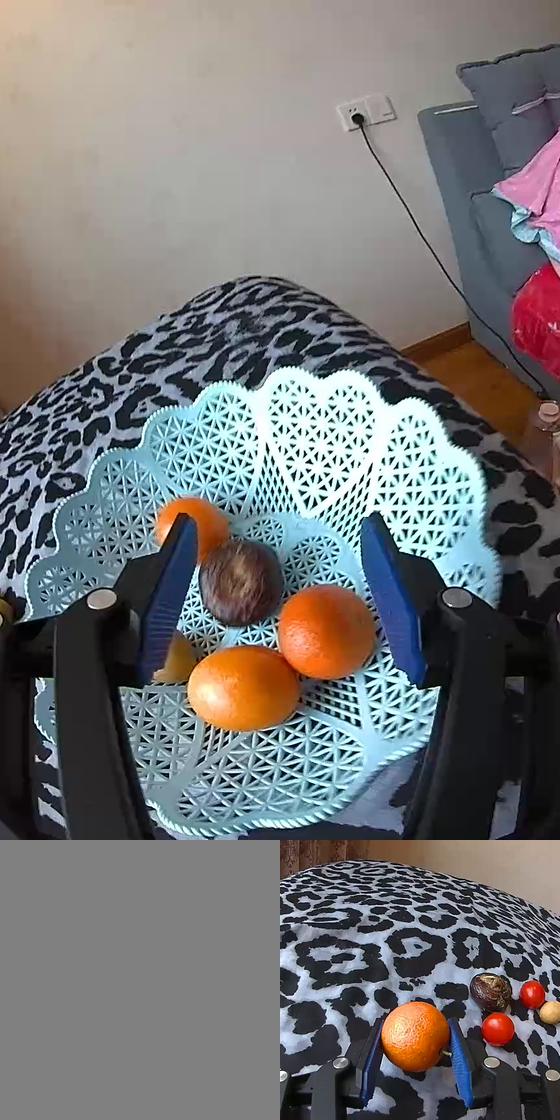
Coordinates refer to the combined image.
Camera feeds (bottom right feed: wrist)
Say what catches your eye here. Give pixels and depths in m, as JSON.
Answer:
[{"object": "small tan round fruit", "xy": [551, 1012], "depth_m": 0.180}, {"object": "leopard-print bedspread", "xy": [337, 957], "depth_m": 0.194}]

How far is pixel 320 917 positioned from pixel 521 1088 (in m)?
0.259

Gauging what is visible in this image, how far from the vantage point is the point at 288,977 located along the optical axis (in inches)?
6.35

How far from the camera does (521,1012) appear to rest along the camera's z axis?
196 millimetres

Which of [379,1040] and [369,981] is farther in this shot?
[369,981]

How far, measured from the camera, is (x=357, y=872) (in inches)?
14.53

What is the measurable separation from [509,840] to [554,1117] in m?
1.212

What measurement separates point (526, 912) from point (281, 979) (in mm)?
467

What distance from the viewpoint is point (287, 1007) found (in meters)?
0.143

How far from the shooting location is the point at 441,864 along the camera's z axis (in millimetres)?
1039

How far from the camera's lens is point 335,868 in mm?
358

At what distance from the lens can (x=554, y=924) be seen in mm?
411

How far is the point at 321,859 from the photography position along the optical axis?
0.734 m

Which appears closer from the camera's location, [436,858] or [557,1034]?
[557,1034]

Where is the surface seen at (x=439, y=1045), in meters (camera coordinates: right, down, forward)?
(0.010, 0.033, 0.101)

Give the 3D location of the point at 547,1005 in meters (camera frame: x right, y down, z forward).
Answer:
(0.134, 0.028, 0.187)

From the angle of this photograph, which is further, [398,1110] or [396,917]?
[396,917]

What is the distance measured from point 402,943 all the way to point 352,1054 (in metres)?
0.163
